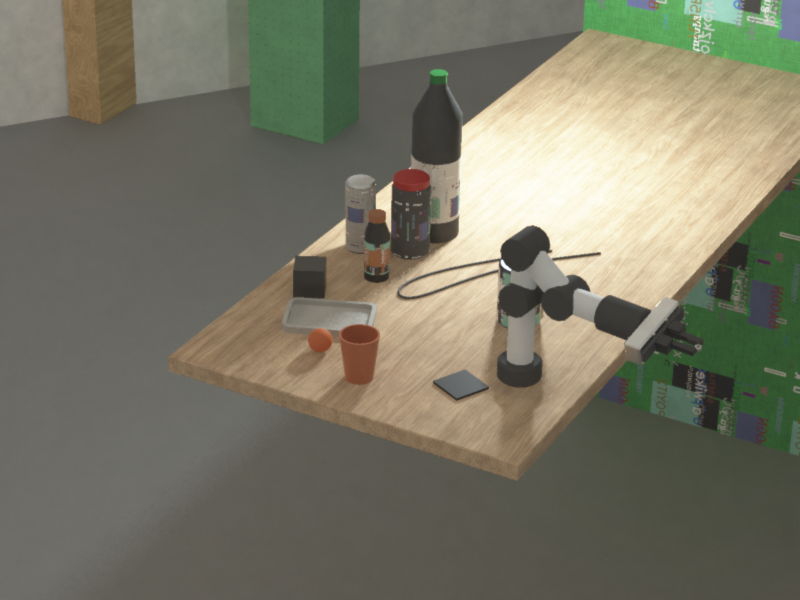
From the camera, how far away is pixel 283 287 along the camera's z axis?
3757 millimetres

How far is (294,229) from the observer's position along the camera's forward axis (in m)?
5.949

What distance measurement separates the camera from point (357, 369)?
3.464 meters

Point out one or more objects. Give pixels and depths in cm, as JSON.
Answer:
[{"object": "bottle", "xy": [376, 247], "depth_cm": 374.2}, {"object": "cup", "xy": [359, 352], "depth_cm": 344.4}]

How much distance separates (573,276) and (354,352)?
1.193ft

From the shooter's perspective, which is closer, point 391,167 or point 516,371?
point 516,371

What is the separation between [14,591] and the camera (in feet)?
14.817

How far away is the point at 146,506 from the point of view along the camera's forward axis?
4791mm

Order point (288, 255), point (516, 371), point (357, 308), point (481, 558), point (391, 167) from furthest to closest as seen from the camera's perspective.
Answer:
point (391, 167)
point (288, 255)
point (481, 558)
point (357, 308)
point (516, 371)

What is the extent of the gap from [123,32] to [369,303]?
118.72 inches

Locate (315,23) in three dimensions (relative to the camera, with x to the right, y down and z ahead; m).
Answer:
(-0.241, -0.789, 6.244)

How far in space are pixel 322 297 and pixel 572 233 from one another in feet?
1.676

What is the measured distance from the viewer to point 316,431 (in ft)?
16.623

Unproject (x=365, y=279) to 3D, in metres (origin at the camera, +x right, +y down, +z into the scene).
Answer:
(-0.060, -0.035, 3.786)

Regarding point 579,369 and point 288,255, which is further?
point 288,255

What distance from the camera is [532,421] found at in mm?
3395

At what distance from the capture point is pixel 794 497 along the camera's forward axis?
486.2 centimetres

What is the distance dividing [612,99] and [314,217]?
169.1 cm
